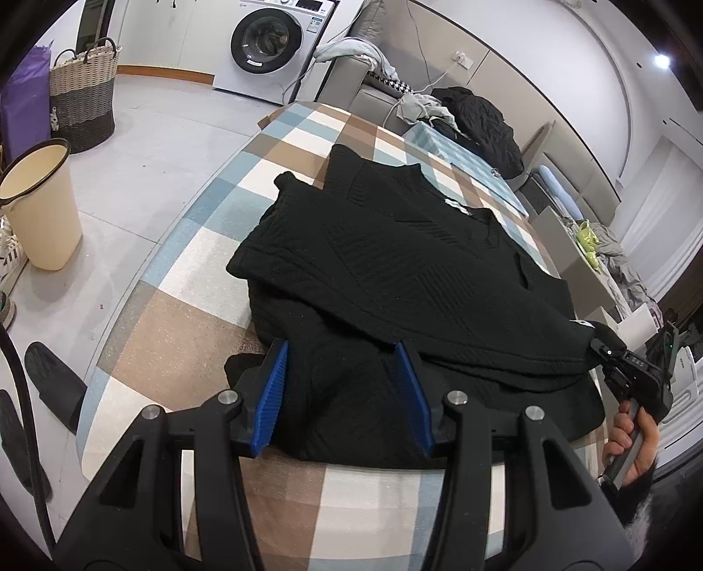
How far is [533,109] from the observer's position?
2070mm

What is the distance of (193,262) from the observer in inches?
6.74

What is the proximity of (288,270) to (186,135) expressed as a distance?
1577 mm

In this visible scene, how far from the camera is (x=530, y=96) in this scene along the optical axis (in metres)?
1.976

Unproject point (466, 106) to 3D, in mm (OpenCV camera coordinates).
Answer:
(1009, -1401, 1734)

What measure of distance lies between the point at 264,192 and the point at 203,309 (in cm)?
13.5

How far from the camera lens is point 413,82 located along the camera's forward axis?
7.040 ft

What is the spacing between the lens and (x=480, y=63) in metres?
1.877

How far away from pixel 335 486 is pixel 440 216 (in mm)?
357

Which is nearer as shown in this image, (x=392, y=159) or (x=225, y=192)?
(x=225, y=192)

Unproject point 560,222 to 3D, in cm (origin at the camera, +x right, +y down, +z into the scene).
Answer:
(97.7, -25.9, 91.6)

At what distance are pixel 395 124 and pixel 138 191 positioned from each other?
161.7cm

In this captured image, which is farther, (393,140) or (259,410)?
(393,140)

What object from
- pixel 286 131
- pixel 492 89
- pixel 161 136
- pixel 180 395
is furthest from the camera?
pixel 492 89

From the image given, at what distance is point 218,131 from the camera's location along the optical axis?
1362 millimetres

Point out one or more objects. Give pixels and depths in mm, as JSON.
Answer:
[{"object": "pale tiled floor", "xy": [167, 128], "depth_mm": 1199}, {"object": "grey sofa", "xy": [374, 94], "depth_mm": 1577}]

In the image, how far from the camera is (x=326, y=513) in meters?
0.109

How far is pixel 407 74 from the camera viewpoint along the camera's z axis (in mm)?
2090
